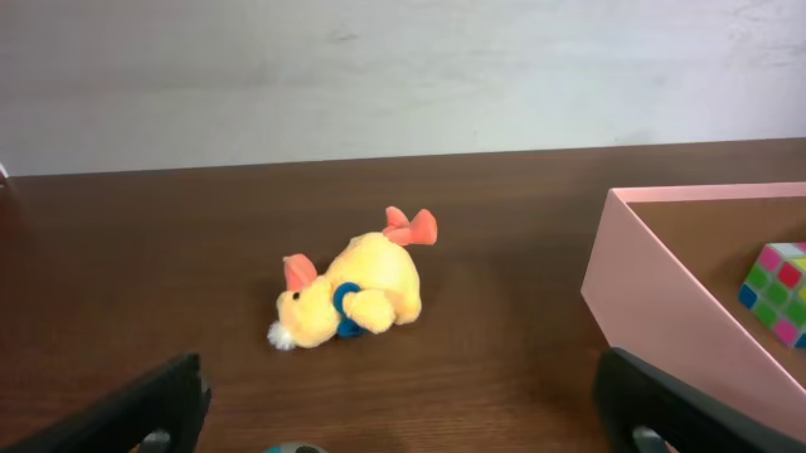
The jaws are nearer to one of the colour cube seen at x=773, y=288 and the yellow plush duck seen at x=345, y=302, namely the yellow plush duck.
